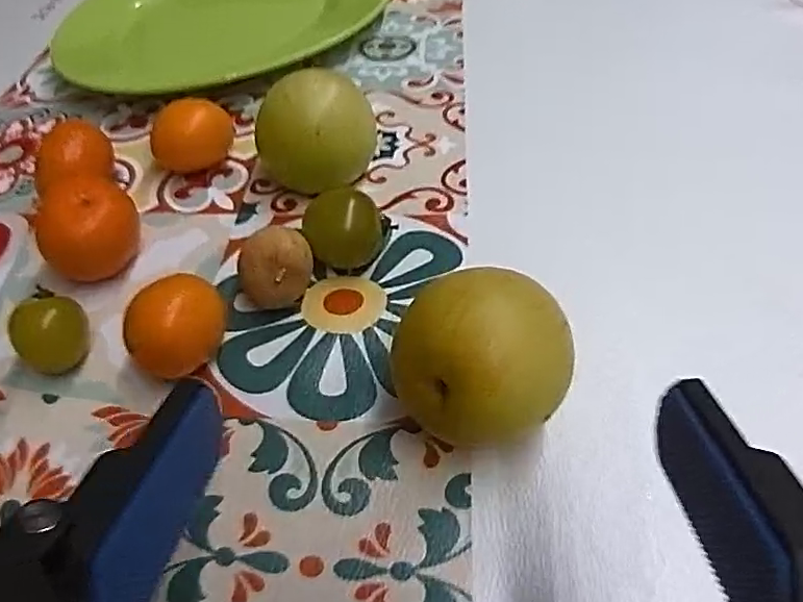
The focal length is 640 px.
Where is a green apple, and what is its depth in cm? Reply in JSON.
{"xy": [484, 346], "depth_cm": 15.3}
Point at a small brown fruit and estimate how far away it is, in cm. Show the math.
Location: (276, 261)
Endpoints: (275, 226), (275, 308)
Size in the image = 308 - 226 = 82 px
Actual size ≈ 2.7 cm
Distance = focal length * actual size / size in the image = 640 * 2.7 / 82 = 21.1 cm
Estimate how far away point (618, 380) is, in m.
0.192
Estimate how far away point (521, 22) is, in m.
0.375
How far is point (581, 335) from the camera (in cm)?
20.6
